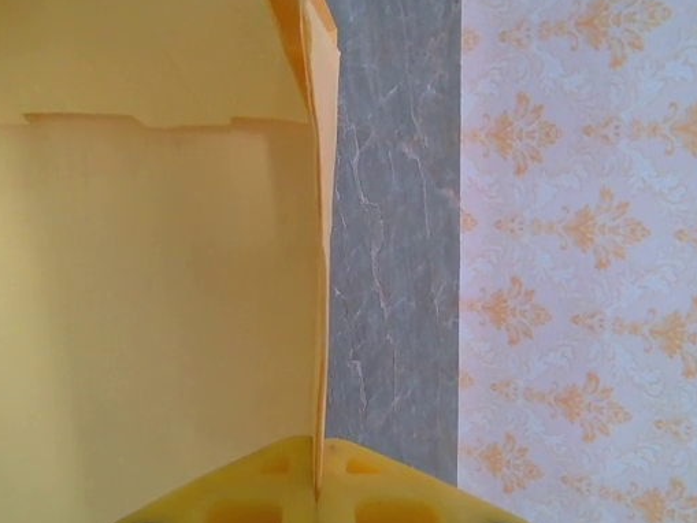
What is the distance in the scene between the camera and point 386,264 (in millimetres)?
336

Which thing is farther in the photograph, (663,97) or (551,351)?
(551,351)

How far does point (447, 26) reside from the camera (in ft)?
1.221

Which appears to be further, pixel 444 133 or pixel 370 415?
pixel 444 133

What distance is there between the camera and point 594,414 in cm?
43.2

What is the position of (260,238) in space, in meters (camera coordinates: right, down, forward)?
(-0.023, -0.006, 0.140)

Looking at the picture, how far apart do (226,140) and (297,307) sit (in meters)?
0.047

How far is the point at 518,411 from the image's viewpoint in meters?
0.466

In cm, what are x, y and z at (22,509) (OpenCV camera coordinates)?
(-9.2, 7.0, 14.5)

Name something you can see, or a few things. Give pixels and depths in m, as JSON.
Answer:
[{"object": "upright box wall", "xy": [125, 352], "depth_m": 0.145}]

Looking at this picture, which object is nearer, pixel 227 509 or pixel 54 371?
pixel 227 509

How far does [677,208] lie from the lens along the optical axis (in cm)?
36.9

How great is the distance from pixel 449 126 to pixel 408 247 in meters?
0.101

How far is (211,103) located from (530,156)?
0.340 meters

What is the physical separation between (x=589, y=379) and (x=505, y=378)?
6.6 cm

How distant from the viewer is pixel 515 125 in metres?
0.412

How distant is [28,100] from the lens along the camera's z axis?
11.7 cm

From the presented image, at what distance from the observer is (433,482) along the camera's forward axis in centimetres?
7.5
